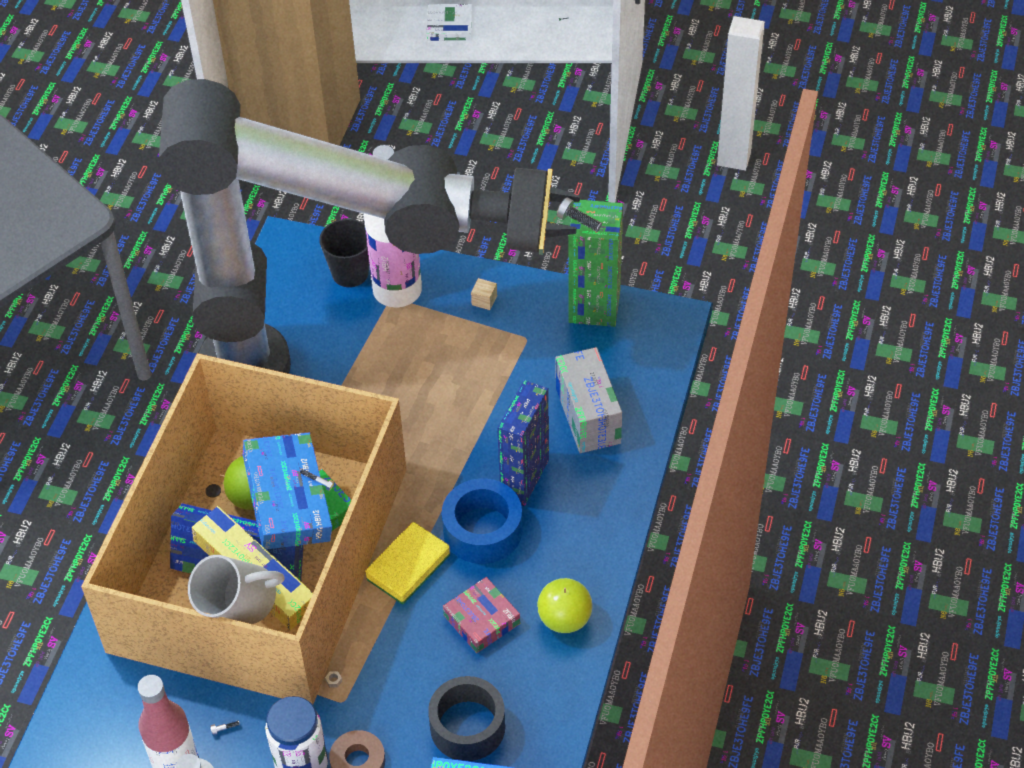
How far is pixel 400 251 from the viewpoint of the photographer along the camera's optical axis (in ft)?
9.768

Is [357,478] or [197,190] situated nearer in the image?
[197,190]

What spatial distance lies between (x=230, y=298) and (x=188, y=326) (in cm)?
133.2

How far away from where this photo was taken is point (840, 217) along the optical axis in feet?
13.924

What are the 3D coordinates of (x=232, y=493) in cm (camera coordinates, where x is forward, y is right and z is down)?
(280.0, -39.3, 15.4)

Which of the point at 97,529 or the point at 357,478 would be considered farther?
the point at 97,529

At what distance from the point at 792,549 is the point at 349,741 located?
4.468 feet

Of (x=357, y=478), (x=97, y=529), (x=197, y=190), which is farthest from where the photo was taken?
(x=97, y=529)

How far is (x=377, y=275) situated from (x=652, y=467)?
52.0 centimetres

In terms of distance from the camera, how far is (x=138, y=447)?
3.912m

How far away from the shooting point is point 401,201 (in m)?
2.723

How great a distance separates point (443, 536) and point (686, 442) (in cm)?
116.5

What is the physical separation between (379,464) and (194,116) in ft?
1.748

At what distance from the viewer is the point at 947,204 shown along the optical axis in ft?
13.977

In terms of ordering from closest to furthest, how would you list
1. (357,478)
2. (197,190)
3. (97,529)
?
(197,190)
(357,478)
(97,529)

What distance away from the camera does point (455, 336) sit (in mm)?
3038

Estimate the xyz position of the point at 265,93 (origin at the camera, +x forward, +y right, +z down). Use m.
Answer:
(4.250, -0.526, -0.620)

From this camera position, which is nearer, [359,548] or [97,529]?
[359,548]

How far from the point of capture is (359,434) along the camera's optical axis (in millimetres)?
2839

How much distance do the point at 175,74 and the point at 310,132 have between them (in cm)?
44.6

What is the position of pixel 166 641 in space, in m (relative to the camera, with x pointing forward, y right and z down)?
(2.631, -0.456, 0.340)

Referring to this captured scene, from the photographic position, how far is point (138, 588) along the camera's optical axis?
2.763 meters

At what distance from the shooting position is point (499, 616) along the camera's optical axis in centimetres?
270.2
